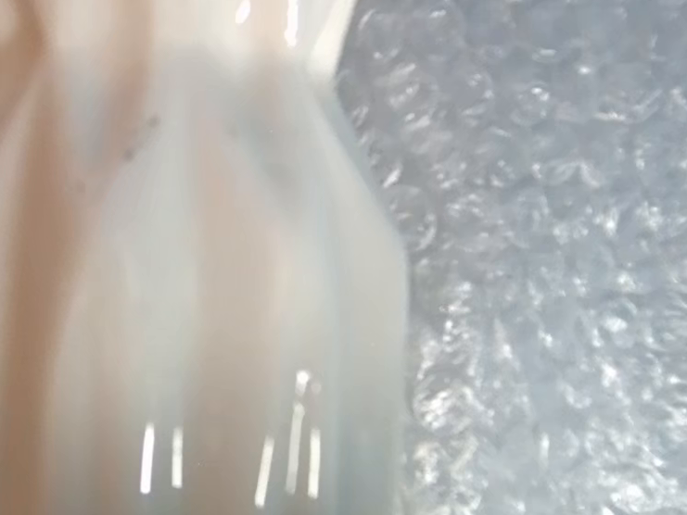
Let me know the depth of the spot at pixel <477, 247>. Use m. No need to be exact. Leave out the unit.
0.12

Let me know the depth of the spot at pixel <514, 103>. Use m. No need to be exact. Leave out the unit.
0.12

Let me know the depth of the spot at pixel <532, 190>. Use m. No need to be exact. Leave out the unit.
0.13

